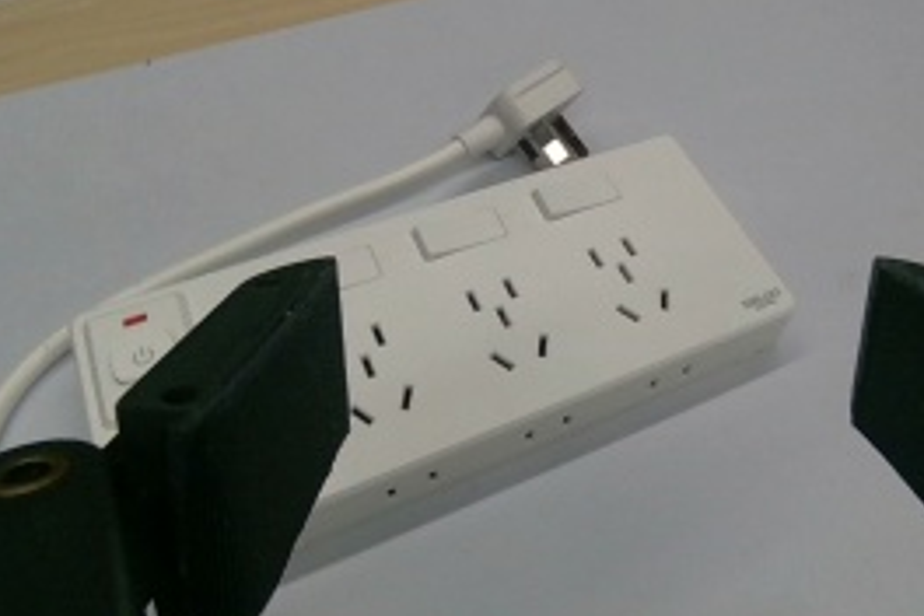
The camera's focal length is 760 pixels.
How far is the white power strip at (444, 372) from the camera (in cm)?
25.1
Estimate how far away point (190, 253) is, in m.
0.270
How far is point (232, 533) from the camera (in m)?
0.072
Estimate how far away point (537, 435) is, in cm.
23.1
